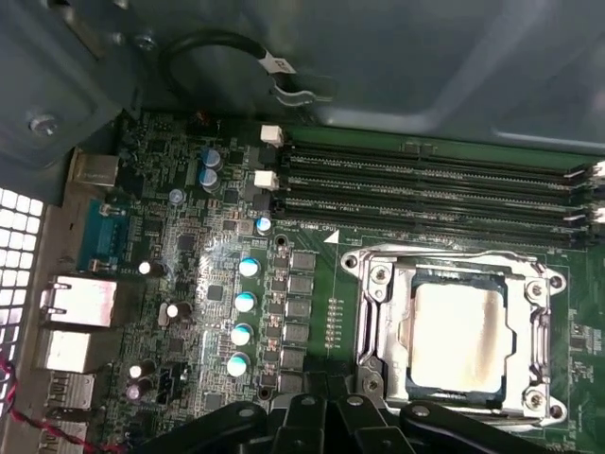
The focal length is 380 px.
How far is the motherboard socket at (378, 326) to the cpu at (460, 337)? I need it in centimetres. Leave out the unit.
3.5
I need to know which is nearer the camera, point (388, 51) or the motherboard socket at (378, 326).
point (388, 51)
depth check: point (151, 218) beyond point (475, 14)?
yes
